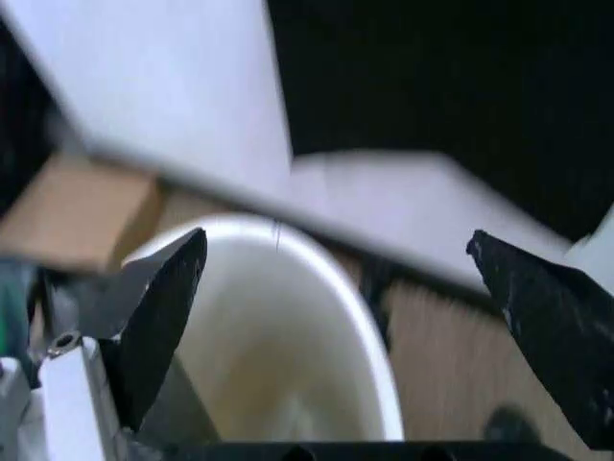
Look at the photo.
Comparing pixel (231, 94) with pixel (214, 183), the object at greater depth is pixel (214, 183).
The scene depth at pixel (140, 228) is 61.8 centimeters.
Pixel (321, 202) sits 43.7 centimeters from the camera.
